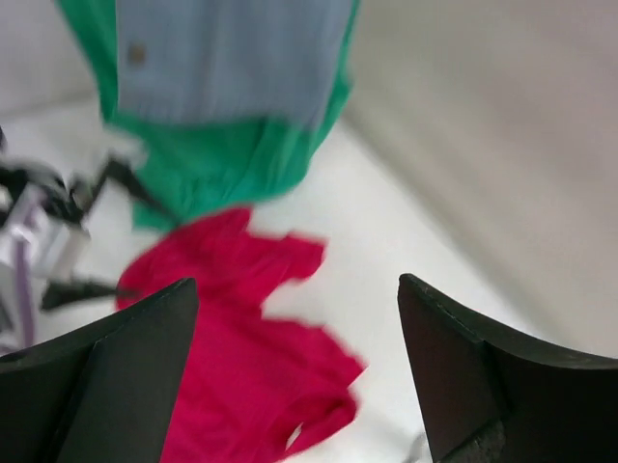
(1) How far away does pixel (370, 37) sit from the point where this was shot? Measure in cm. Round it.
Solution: 75cm.
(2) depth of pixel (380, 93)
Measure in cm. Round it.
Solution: Pixel (380, 93) sits about 79cm away.
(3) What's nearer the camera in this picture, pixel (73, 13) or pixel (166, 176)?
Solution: Pixel (73, 13) sits closer.
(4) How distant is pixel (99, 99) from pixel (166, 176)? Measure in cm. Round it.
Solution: roughly 15cm
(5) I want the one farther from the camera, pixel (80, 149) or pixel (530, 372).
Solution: Pixel (80, 149) is deeper.
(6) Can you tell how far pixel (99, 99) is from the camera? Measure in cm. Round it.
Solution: Maybe 52cm.
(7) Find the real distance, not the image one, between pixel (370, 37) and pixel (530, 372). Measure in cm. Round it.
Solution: Straight line: 80cm.
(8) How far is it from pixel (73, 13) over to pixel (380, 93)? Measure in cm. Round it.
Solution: Close to 55cm.
